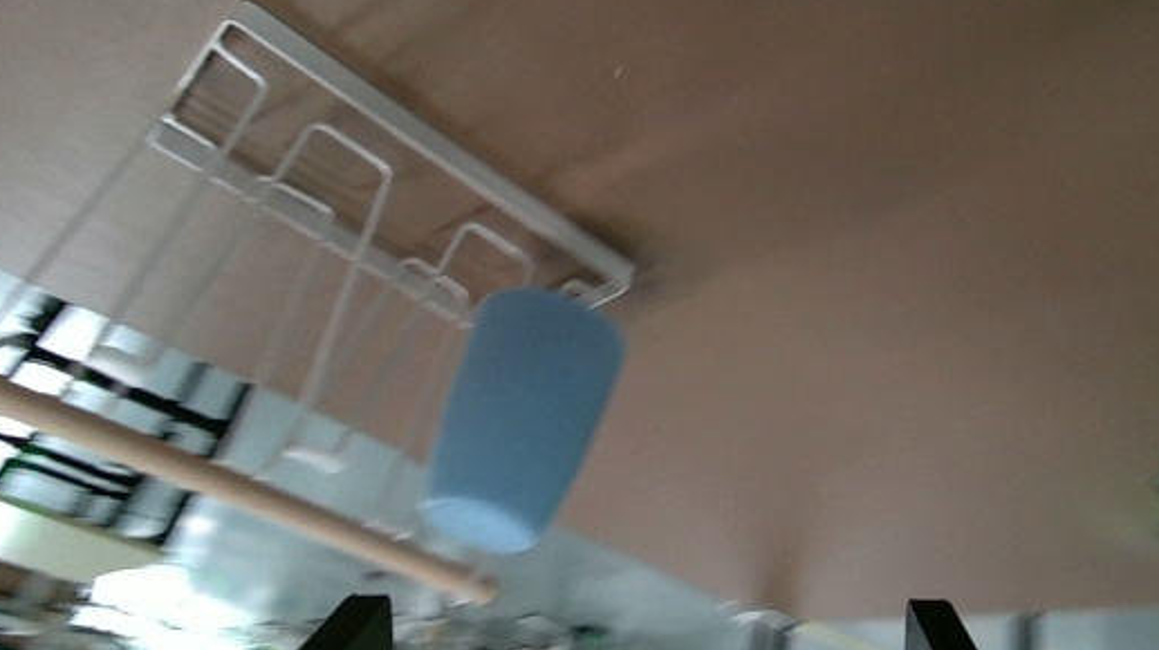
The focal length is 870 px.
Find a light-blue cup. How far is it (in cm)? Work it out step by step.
Location: (523, 418)
Endpoints: (470, 546), (565, 297)
Size in pixels = sqrt((565 - 470)^2 + (546 - 297)^2) = 267 px
Actual size ≈ 12.1 cm
Distance = focal length * actual size / size in pixels = 870 * 12.1 / 267 = 39.4 cm
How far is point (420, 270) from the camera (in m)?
0.518
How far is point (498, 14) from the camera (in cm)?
34.5
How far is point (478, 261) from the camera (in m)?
0.500
